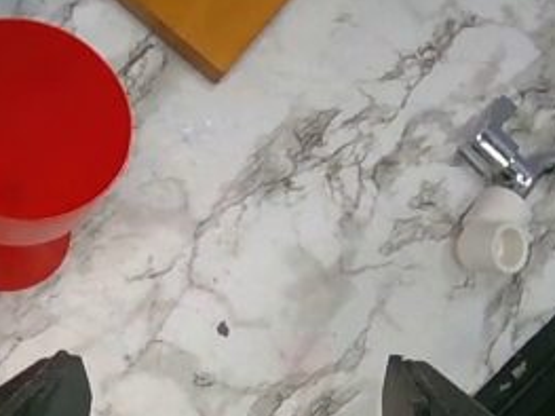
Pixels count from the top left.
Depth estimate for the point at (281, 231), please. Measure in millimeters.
roughly 530 millimeters
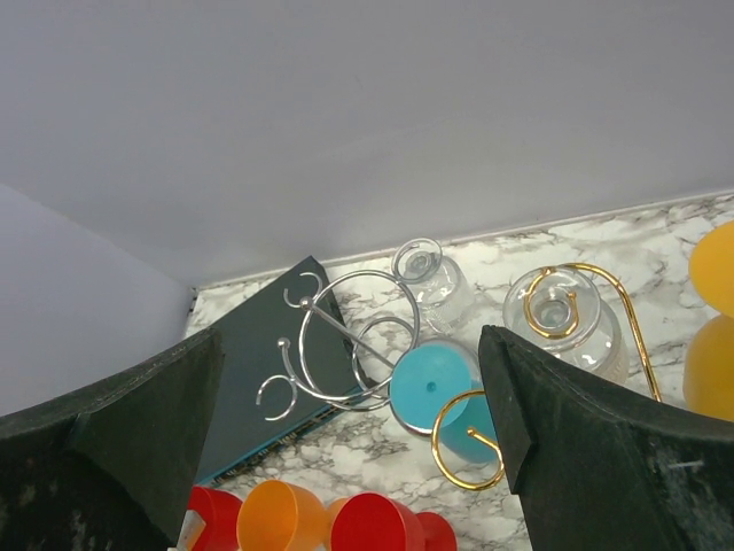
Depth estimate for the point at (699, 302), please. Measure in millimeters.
roughly 540 millimeters
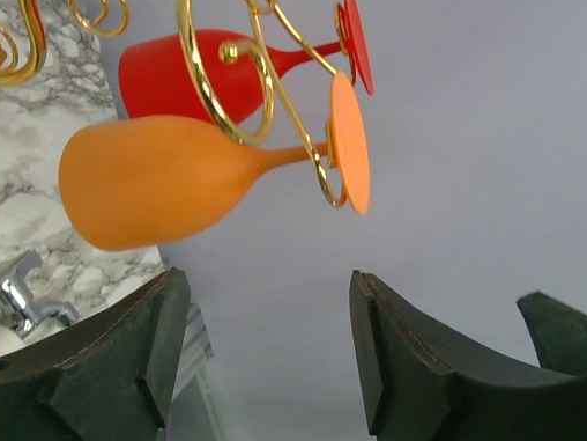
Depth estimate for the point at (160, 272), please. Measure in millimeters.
roughly 615 millimeters
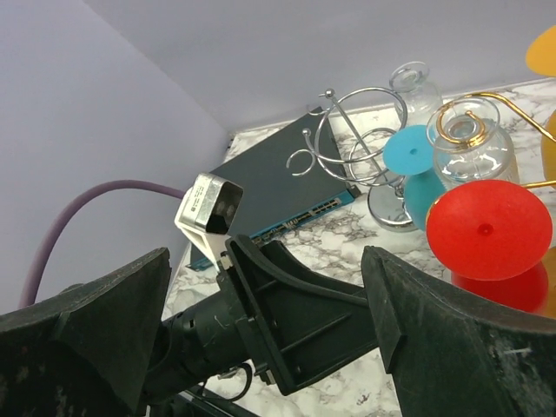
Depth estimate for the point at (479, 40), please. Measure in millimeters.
roughly 611 millimeters
